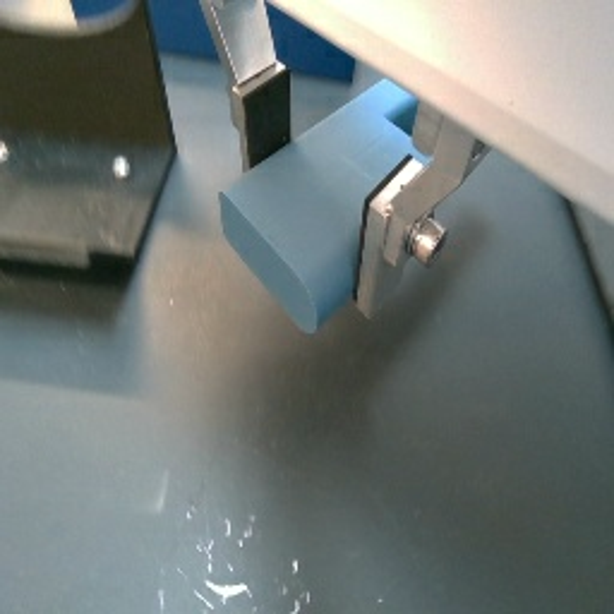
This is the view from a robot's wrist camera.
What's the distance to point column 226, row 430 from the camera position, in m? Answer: 0.161
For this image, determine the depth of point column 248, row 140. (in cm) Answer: 14.6
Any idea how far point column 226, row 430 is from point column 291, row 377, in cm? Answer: 3.4
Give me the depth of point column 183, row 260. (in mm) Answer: 204
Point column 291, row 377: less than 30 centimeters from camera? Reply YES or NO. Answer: YES
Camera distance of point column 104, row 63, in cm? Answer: 20.7
